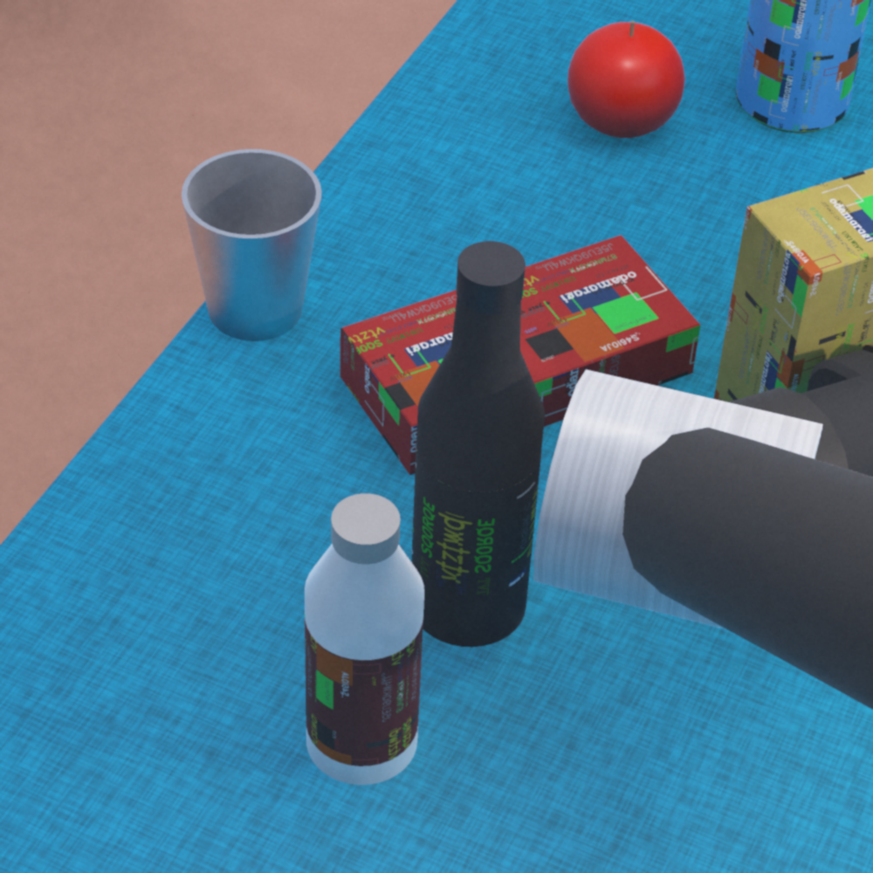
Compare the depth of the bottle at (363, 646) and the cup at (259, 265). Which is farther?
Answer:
The cup.
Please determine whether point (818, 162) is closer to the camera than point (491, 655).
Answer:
No.
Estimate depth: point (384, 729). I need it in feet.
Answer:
3.4 feet.
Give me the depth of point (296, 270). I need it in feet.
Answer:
4.1 feet.
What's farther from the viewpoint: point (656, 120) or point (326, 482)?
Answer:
Point (656, 120).
